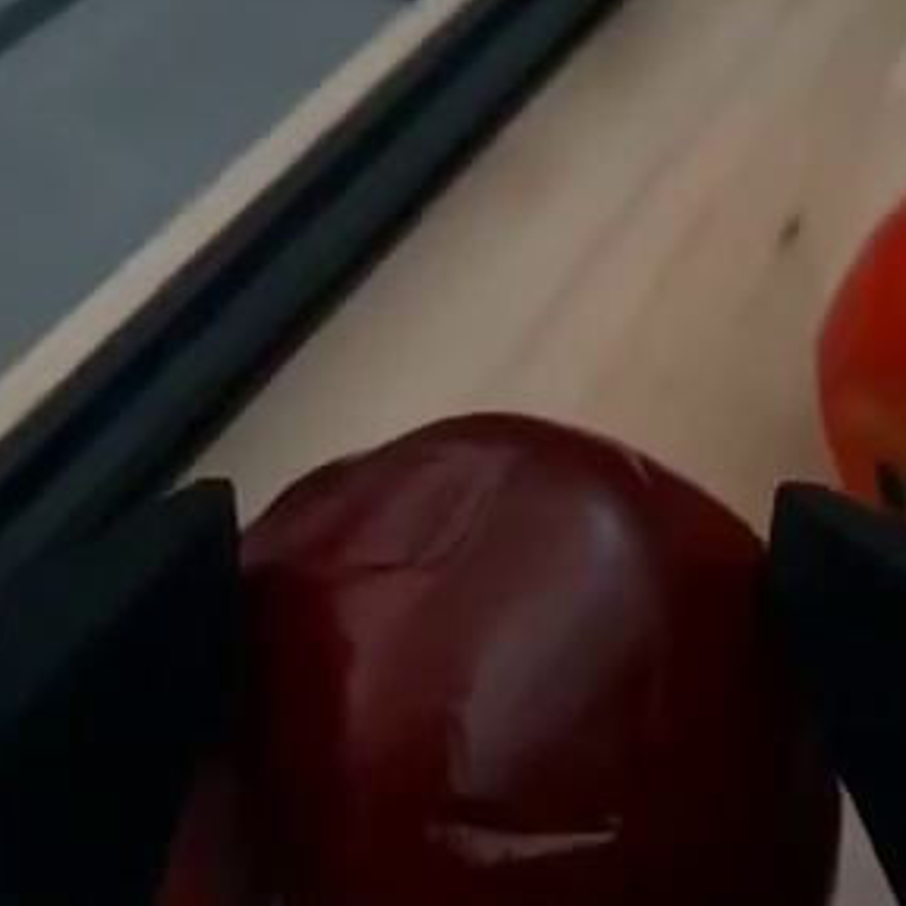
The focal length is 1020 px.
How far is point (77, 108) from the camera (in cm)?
129.5
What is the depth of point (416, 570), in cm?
9.2
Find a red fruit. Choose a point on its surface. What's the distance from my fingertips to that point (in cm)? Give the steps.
Where the fingertips would meet: pixel (524, 541), depth ≈ 11.0 cm
Red fruit: pixel (536, 756), depth ≈ 8.4 cm
Ahead = object depth − fingertip depth = 8.4 − 11.0 = -2.6 cm
Right of the fingertips ≈ -0.1 cm
Down from the fingertips ≈ 1.3 cm
Straight-line distance = √(ahead² + right² + down²) = √((-2.6)² + (-0.1)² + 1.3²) = 2.9 cm
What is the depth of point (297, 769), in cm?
8.8
